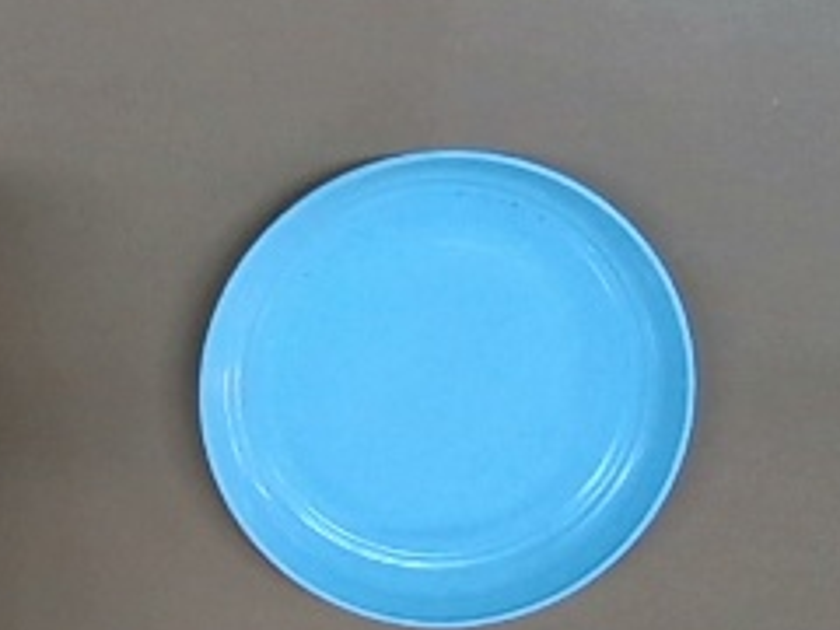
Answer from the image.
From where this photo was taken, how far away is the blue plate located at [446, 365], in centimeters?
About 55.7 centimeters.
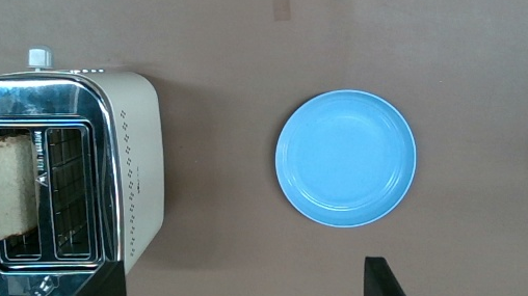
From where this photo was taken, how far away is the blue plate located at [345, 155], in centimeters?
About 58.1 centimeters.
